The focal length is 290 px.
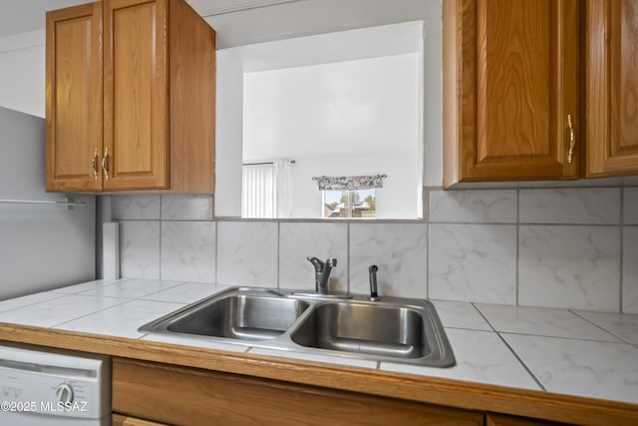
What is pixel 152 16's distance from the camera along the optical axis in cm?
113

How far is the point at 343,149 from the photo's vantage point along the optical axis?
14.4 ft

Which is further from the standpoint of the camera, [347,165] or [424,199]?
[347,165]

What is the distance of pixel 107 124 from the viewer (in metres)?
1.19

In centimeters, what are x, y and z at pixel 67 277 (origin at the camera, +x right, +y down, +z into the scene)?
(-122, 32, 142)

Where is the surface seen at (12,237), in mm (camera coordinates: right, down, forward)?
(-1265, 103, 1207)

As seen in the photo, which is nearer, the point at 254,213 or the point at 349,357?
the point at 349,357

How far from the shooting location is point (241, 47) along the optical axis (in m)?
1.40

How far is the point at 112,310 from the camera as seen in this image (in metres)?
1.01

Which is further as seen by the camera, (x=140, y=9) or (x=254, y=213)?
(x=254, y=213)

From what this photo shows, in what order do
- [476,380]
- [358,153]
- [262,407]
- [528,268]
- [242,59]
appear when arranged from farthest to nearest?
1. [358,153]
2. [242,59]
3. [528,268]
4. [262,407]
5. [476,380]

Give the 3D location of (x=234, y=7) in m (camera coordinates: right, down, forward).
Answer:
(-0.41, -0.99, 1.42)

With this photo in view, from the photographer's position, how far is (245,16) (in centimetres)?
141

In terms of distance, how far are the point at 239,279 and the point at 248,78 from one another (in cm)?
185

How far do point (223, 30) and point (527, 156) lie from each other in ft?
4.68

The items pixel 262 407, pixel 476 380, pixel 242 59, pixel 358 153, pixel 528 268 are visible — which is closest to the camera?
pixel 476 380

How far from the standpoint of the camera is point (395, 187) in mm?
4883

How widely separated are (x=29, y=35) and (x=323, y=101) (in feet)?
7.01

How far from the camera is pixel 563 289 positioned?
3.54 feet

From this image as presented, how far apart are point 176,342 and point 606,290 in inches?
56.2

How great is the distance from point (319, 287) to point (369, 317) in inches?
9.1

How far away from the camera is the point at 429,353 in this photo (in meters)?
0.79

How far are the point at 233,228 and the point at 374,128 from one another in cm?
263
